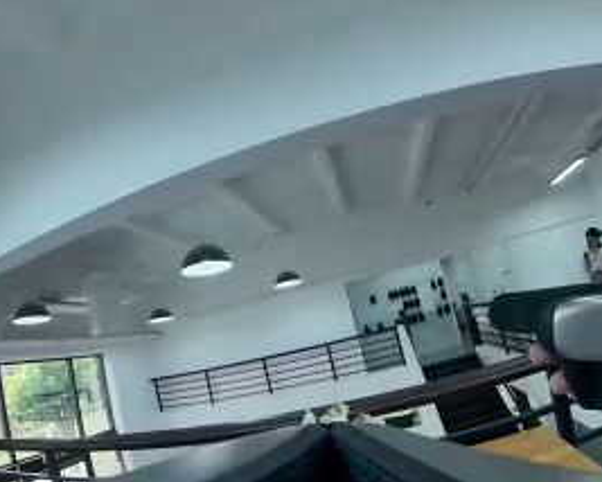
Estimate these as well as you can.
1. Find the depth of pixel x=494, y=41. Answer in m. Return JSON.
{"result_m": 1.32}
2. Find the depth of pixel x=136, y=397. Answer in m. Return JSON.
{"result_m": 7.03}
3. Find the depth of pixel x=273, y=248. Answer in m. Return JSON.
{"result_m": 7.27}
